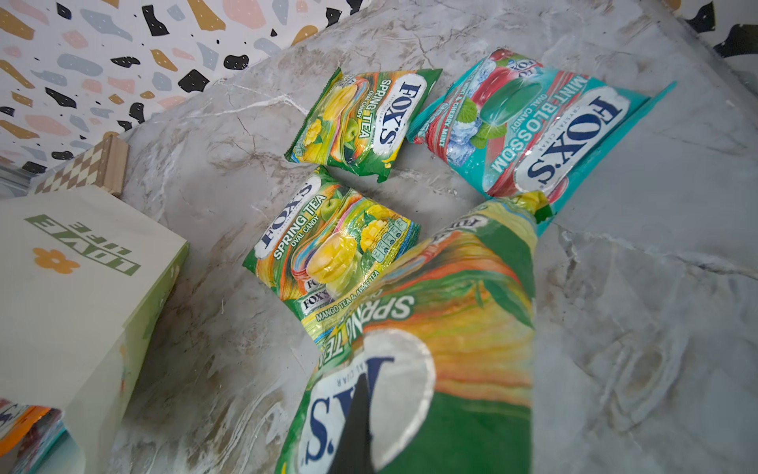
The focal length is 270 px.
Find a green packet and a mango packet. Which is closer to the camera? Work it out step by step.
Green packet: at (335, 237), depth ≈ 24.5 cm
Mango packet: at (351, 134), depth ≈ 28.0 cm
Comparison: 24.5 < 28.0
Closer: green packet
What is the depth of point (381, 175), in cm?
25.5
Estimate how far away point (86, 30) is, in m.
0.427
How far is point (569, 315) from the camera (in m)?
0.187
